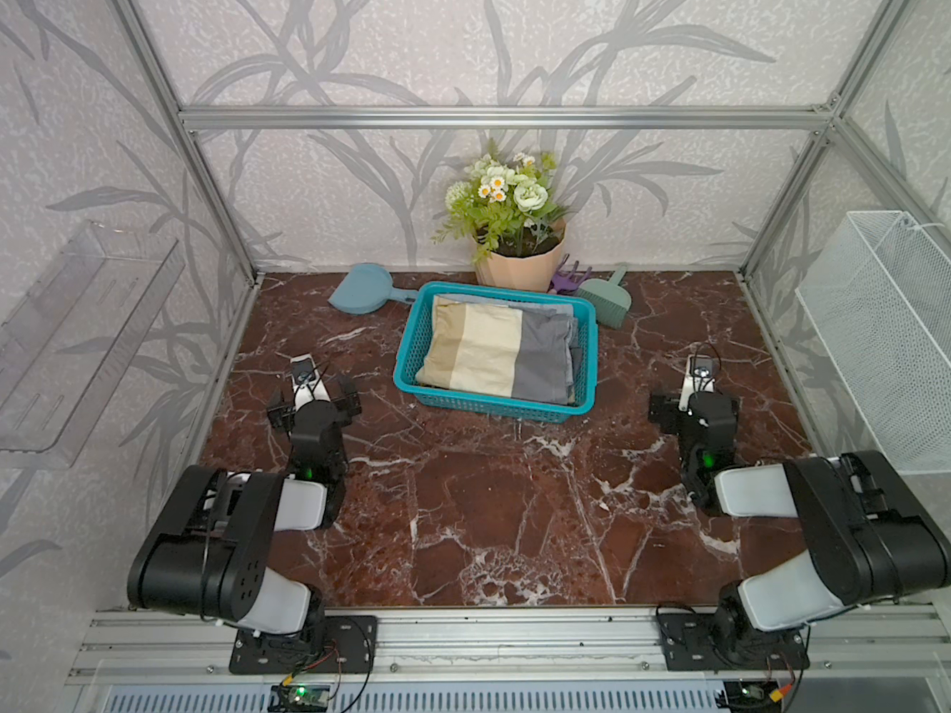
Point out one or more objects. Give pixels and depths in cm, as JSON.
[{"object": "beige grey striped pillowcase", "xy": [513, 350], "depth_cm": 100.8}, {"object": "purple pink toy rake", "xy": [564, 282], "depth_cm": 121.2}, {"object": "green toy scoop", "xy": [611, 302], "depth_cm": 116.7}, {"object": "teal plastic basket", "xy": [464, 348], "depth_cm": 99.7}, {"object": "potted artificial flower plant", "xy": [505, 207], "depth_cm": 91.2}]
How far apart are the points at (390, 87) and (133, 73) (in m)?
0.42
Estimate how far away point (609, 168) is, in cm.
108.1
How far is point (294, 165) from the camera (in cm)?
106.0
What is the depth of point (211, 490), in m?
0.52
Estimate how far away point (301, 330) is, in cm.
113.3
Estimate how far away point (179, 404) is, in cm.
100.1
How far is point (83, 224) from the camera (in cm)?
75.9
